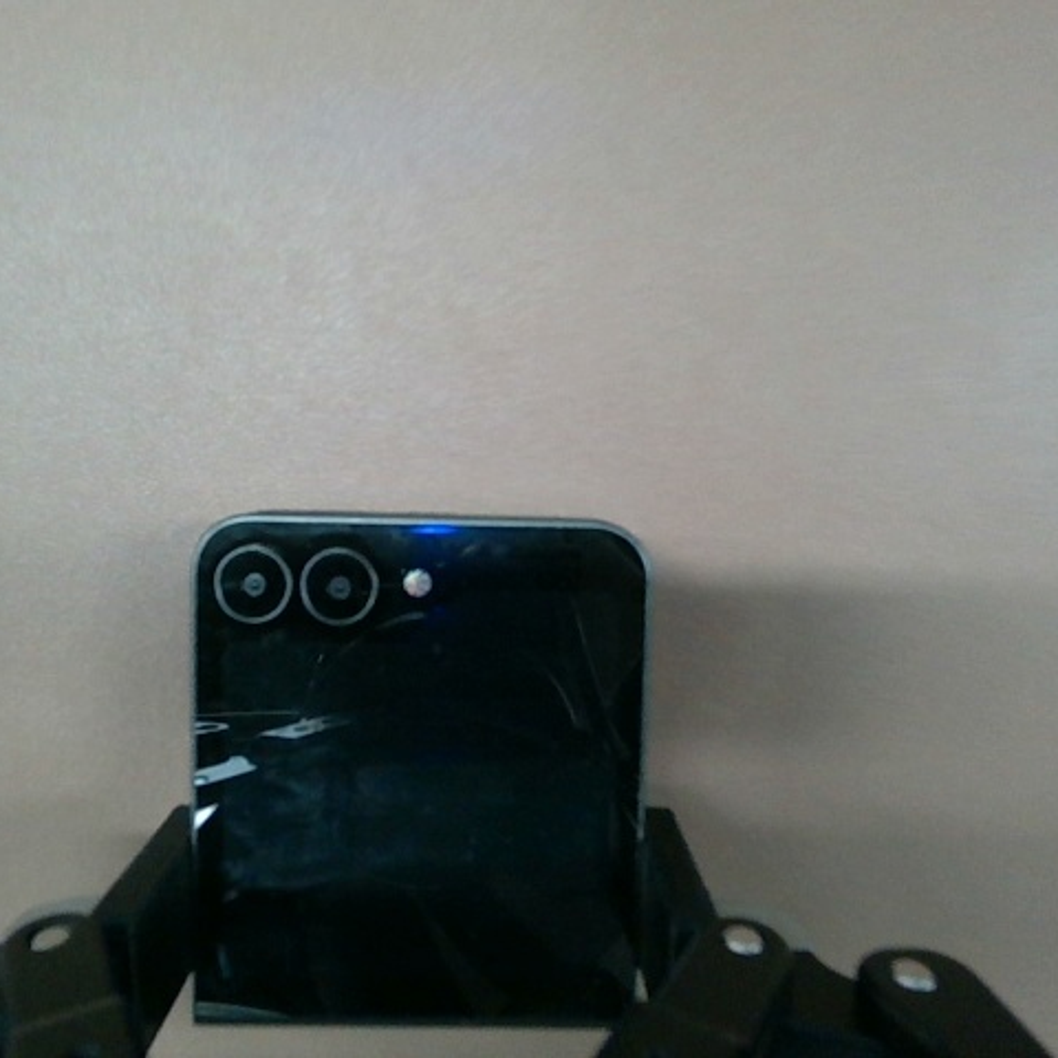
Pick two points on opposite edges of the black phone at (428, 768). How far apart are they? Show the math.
Real size ≈ 7.1 cm
Opposite edges: (195, 767), (641, 770)
Size in the image = √((641 − 195)² + (770 − 767)²) = 446 px
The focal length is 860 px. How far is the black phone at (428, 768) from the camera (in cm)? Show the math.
Depth = focal length × real size / size in the image = 860 × 7.1 / 446 = 13.7 cm
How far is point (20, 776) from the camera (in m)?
0.166
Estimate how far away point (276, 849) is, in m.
0.135
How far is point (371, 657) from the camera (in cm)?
13.5
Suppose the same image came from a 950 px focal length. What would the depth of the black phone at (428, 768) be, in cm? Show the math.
Depth = focal length × real size / size in the image = 950 × 7.1 / 446 = 15.1 cm
